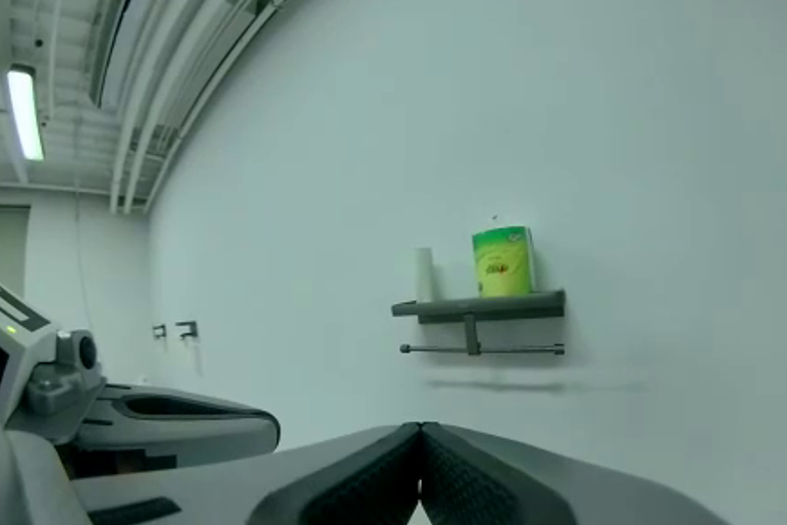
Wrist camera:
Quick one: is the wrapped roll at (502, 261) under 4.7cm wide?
No
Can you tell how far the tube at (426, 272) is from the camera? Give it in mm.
Around 498mm
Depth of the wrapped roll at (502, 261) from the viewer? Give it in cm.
Around 39.4cm
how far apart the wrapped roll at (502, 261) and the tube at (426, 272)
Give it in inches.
Around 6.0in
